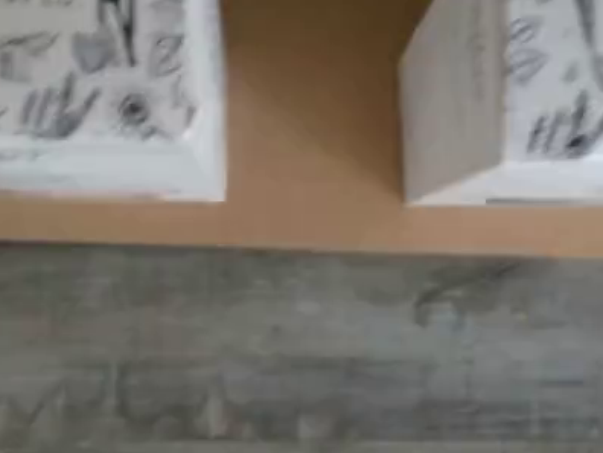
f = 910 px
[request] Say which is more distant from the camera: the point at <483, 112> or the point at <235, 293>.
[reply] point at <235, 293>
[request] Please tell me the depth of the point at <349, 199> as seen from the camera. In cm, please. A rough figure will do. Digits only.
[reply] 40
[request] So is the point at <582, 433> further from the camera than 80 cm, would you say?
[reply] No
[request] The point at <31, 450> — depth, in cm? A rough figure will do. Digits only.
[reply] 45
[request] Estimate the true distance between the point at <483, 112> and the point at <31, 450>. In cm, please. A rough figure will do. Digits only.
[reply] 32
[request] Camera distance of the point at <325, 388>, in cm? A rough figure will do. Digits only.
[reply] 46
